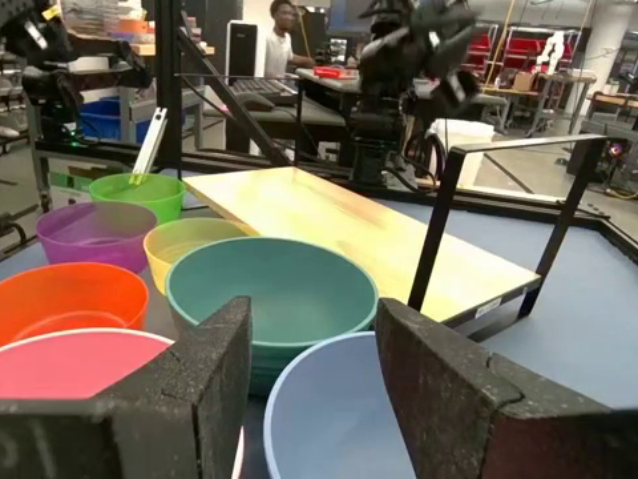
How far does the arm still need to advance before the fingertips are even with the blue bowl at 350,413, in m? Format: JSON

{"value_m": 0.128}

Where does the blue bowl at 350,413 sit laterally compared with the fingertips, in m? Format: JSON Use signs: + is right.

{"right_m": 0.039}

